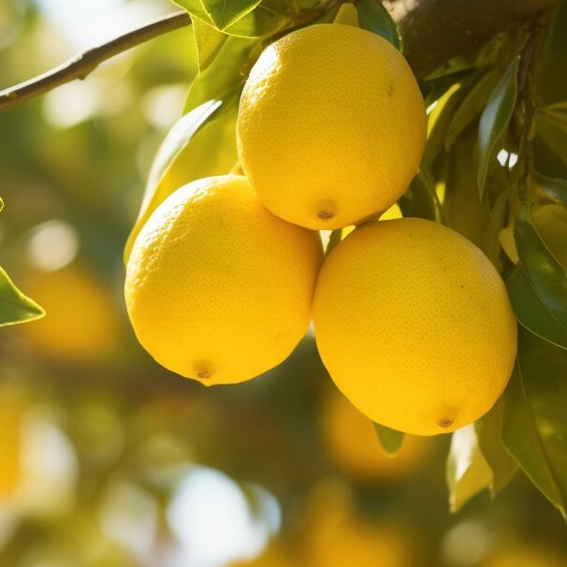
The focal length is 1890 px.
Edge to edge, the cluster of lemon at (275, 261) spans 13 centimetres.
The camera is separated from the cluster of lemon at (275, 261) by 63 centimetres.
